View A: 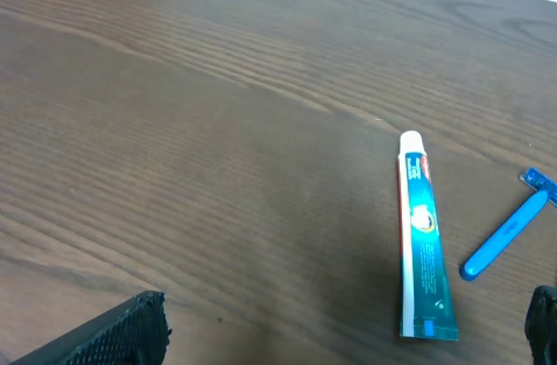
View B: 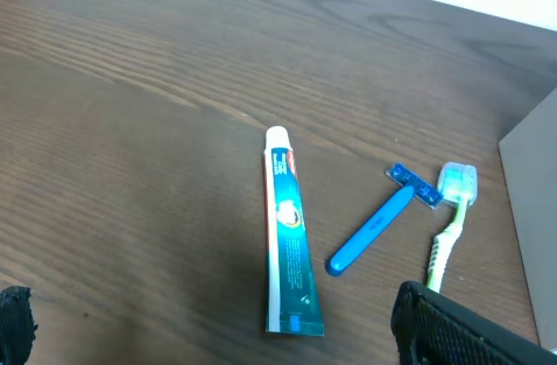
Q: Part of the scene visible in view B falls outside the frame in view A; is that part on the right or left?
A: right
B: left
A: A
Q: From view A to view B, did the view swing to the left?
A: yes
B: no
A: B
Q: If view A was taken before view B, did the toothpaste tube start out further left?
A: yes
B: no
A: B
